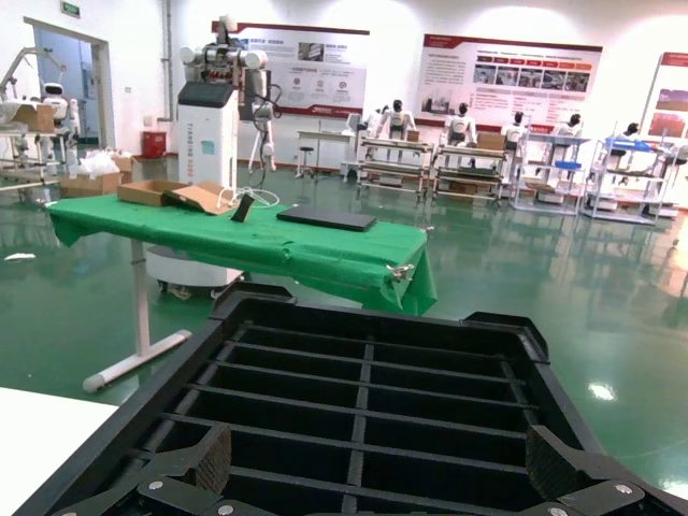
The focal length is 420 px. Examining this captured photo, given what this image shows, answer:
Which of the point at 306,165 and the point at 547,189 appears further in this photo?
the point at 306,165

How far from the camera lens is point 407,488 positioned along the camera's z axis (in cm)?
29.6

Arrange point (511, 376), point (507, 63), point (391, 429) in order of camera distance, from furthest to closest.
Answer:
point (507, 63) → point (511, 376) → point (391, 429)

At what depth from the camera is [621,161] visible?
23.688 feet

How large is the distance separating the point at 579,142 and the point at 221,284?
7154 millimetres

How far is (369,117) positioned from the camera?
836.8 centimetres

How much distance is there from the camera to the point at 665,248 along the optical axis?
528.3 centimetres

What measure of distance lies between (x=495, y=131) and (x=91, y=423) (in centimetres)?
905.3

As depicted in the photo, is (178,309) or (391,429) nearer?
(391,429)

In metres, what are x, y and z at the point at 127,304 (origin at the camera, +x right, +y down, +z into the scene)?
(-1.229, 0.248, 2.349)

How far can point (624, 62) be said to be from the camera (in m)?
7.702

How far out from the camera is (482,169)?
7184 mm

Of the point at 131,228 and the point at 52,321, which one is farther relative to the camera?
the point at 52,321

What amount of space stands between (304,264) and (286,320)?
0.641m

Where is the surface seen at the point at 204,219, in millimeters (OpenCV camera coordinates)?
(-469, -135, 1395)

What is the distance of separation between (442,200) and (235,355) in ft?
23.886

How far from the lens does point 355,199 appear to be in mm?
6739

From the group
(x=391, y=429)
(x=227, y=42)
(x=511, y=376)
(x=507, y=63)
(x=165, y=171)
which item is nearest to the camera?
(x=391, y=429)

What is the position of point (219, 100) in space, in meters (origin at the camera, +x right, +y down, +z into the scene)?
(-0.715, -0.905, 2.369)

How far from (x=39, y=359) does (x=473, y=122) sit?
7748 mm

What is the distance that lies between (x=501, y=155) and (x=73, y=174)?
6070 mm

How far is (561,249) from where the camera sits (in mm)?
4802

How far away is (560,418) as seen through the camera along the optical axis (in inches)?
13.06
